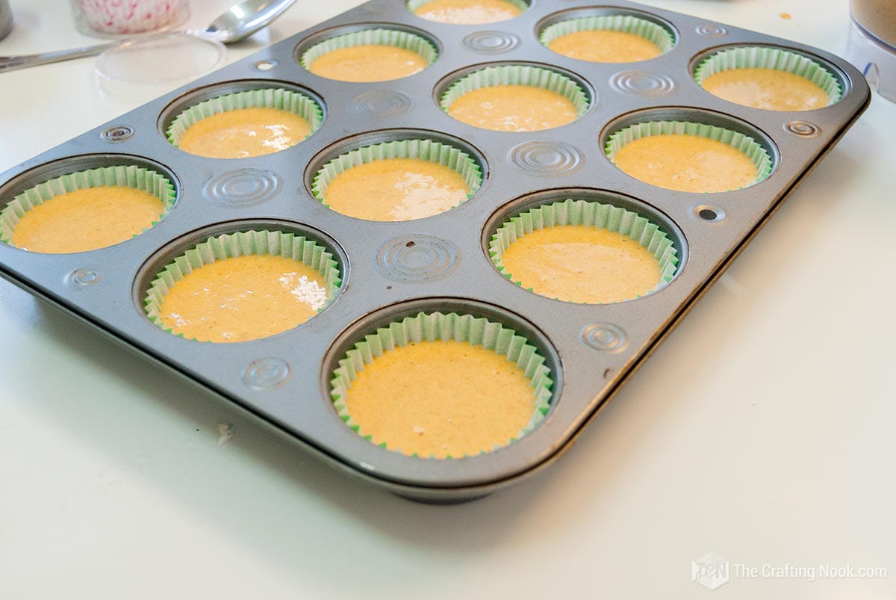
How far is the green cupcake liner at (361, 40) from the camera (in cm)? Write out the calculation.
Endpoints: (302, 54), (437, 48)
Physical span ≈ 6.6 cm
Span in the image = √((437 - 302)² + (54 - 48)²) = 135 px
Focal length ≈ 1400 px
Distance from the camera = focal length · physical span / span in the image = 1400 · 6.6 / 135 = 68.4 cm
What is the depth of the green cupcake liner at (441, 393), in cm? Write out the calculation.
Endpoints: (329, 385), (553, 385)
Physical span ≈ 8.0 cm
Span in the image = 553 - 329 = 224 px
Distance from the camera = focal length · physical span / span in the image = 1400 · 8.0 / 224 = 50.0 cm
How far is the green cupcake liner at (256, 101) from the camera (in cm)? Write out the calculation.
Endpoints: (167, 127), (324, 113)
Physical span ≈ 7.1 cm
Span in the image = √((324 - 167)² + (127 - 113)²) = 158 px
Distance from the camera = focal length · physical span / span in the image = 1400 · 7.1 / 158 = 62.9 cm
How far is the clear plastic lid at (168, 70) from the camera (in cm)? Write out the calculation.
Endpoints: (101, 90), (224, 45)
Physical span ≈ 6.3 cm
Span in the image = √((224 - 101)² + (90 - 45)²) = 131 px
Distance from the camera = focal length · physical span / span in the image = 1400 · 6.3 / 131 = 67.3 cm
